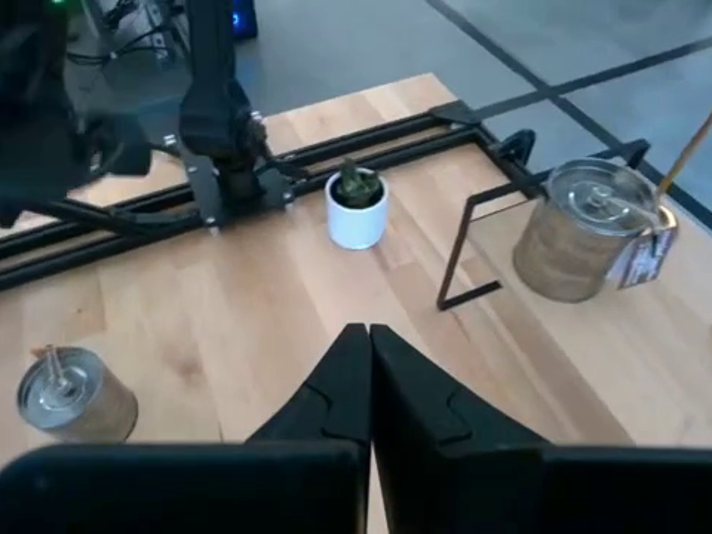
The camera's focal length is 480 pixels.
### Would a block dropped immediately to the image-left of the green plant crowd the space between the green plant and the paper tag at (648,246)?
No

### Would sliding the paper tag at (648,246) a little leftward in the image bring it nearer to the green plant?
Yes

